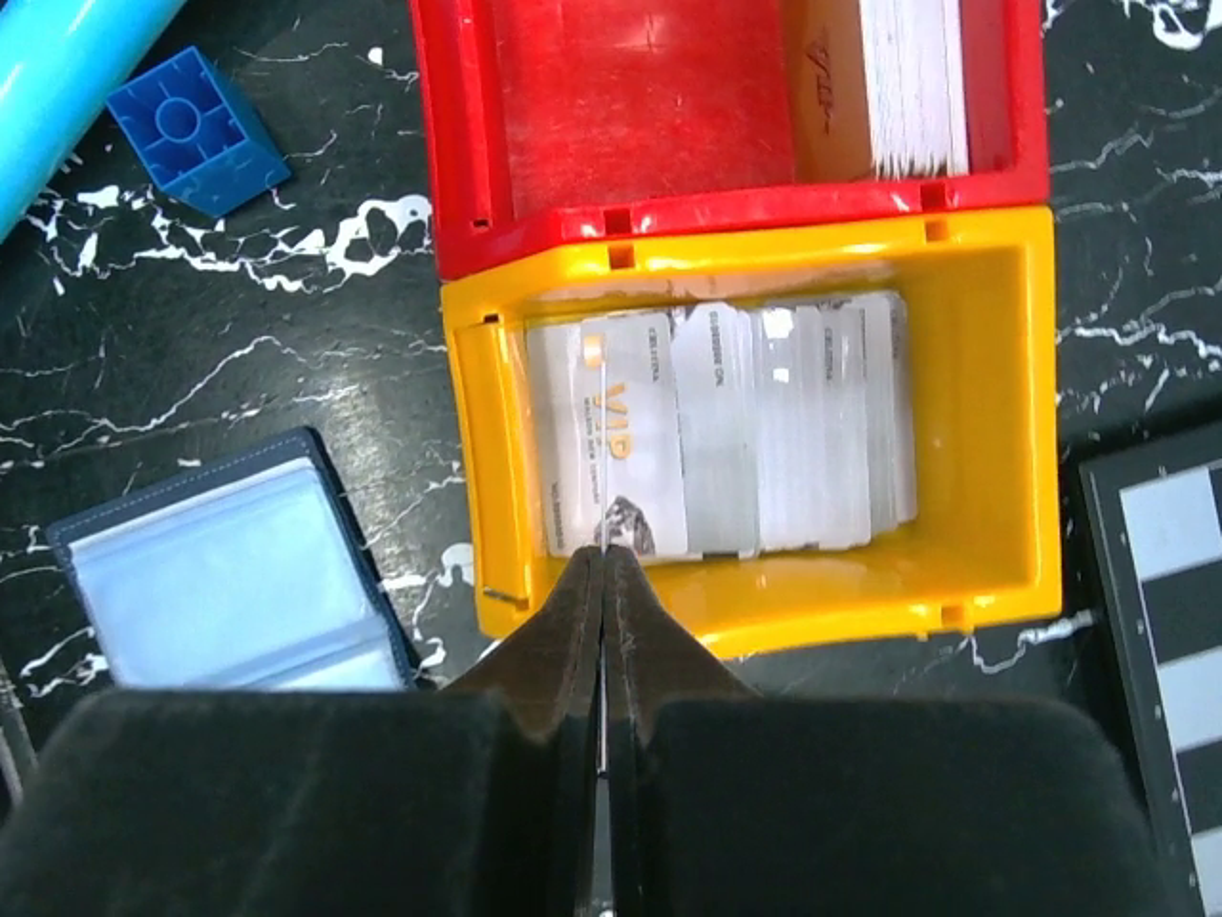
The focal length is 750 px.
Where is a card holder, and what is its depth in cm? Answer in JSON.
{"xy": [222, 577], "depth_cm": 27.1}
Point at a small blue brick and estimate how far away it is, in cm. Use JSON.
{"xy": [201, 142], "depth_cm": 23.0}
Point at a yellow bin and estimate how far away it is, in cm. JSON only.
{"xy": [978, 558], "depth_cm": 24.1}
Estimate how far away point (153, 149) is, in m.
0.231
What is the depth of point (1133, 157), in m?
0.289
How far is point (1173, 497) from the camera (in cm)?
28.0
